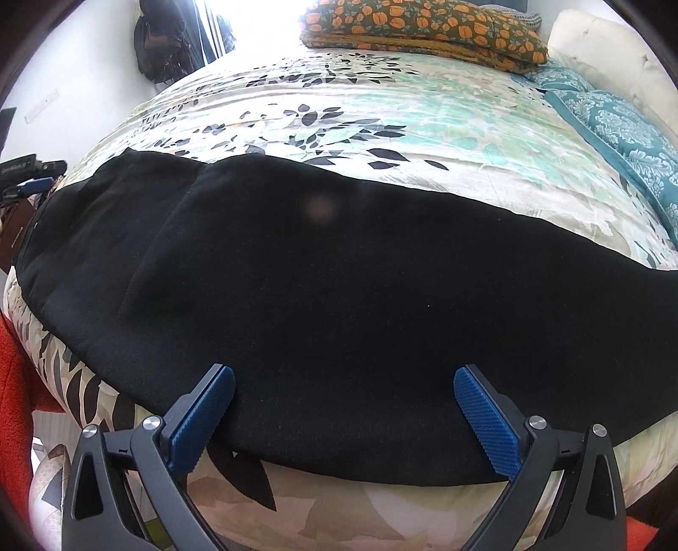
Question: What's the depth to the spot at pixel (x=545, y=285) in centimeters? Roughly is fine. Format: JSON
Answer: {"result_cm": 12}

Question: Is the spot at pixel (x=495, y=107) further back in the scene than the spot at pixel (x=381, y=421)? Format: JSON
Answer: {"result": true}

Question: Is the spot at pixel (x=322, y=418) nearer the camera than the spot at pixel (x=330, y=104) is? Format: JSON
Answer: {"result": true}

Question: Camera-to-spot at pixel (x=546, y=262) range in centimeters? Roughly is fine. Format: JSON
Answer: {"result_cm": 13}

